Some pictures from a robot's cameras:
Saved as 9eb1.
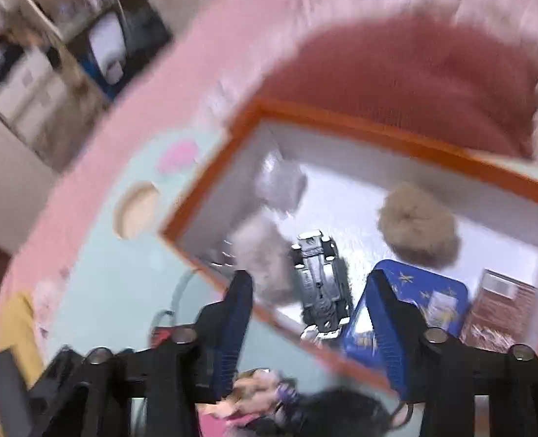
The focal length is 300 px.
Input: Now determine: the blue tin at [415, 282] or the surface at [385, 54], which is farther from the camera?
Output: the surface at [385, 54]
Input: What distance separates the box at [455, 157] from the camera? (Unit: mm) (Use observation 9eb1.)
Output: 146 millimeters
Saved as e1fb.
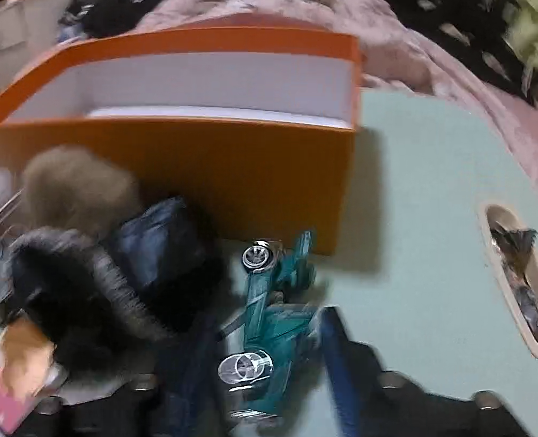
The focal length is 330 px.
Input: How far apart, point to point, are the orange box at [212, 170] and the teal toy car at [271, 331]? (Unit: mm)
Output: 62 millimeters
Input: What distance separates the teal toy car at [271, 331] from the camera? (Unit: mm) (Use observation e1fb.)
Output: 107 millimeters
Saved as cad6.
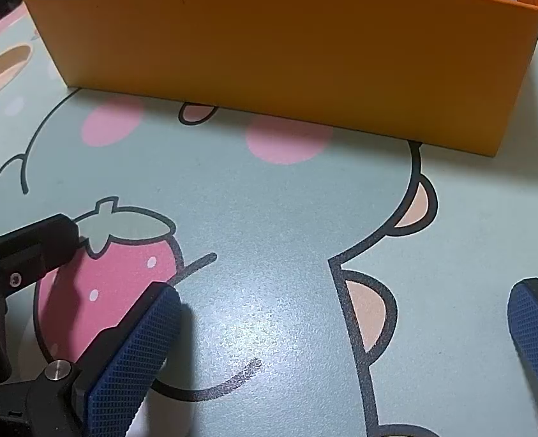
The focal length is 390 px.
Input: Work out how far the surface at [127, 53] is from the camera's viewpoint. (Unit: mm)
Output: 163 millimeters
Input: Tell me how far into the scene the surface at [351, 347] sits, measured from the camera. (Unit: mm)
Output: 108 millimeters
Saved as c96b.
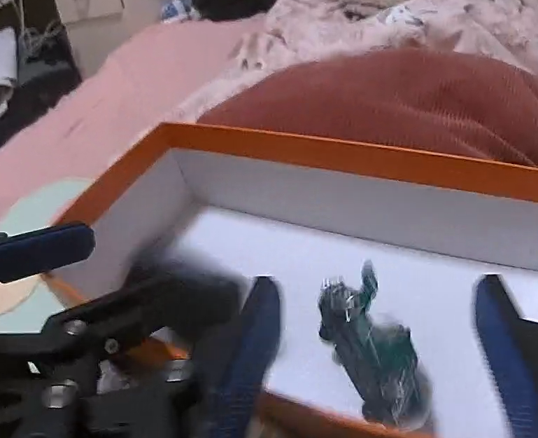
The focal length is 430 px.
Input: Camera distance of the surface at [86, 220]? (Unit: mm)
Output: 234 millimeters
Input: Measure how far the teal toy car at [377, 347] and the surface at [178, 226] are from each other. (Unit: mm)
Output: 178 millimeters
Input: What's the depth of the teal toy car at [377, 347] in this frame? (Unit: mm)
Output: 152 millimeters
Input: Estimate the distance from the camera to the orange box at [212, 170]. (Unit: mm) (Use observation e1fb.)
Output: 121 millimeters
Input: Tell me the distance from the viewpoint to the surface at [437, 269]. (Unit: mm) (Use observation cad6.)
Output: 116 millimeters
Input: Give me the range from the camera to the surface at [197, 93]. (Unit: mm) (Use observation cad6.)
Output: 169 millimeters
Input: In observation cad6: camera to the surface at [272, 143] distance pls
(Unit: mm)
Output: 156 millimeters
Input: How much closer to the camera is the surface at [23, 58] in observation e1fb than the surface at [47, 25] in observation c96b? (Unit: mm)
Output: 554 millimeters
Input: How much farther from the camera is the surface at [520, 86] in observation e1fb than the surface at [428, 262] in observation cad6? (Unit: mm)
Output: 570 millimeters
